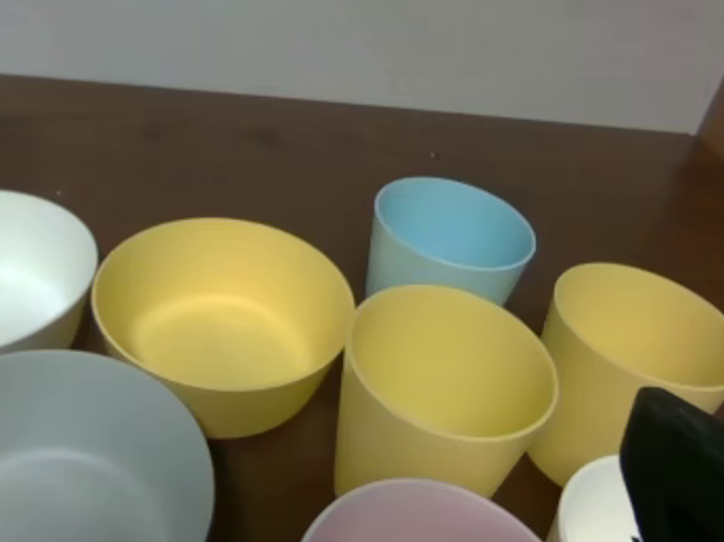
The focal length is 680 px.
Measured at the fingertips, my distance to the blue cup @ (455,237) is 27.3 cm.
Straight-line range from the fingertips to the yellow cup @ (450,384): 20.5 cm.
In the gripper's forward direction, the gap from the tips to the yellow bowl @ (222,304) measures 23.5 cm.
